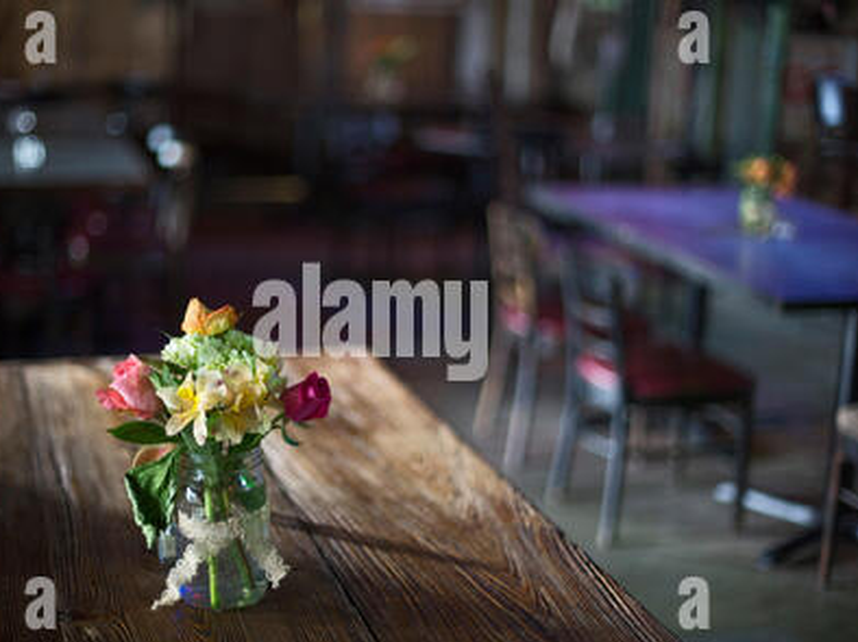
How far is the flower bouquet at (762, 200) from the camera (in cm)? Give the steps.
Edge pixels: (765, 154), (765, 235)
Actual size: about 25.6 cm
Size in pixels = 235 - 154 = 81 px
Focal length: about 1240 px
Depth = focal length * actual size / size in pixels = 1240 * 25.6 / 81 = 391.9 cm
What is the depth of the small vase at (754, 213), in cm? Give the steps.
Edge pixels: (757, 186), (757, 235)
Actual size: about 15.8 cm
Size in pixels = 235 - 186 = 49 px
Depth = focal length * actual size / size in pixels = 1240 * 15.8 / 49 = 399.8 cm
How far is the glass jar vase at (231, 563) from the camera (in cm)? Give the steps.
Edge pixels: (249, 453), (248, 606)
Actual size: about 19.9 cm
Size in pixels = sqrt((249 - 248)^2 + (606 - 453)^2) = 153 px
Depth = focal length * actual size / size in pixels = 1240 * 19.9 / 153 = 161.3 cm
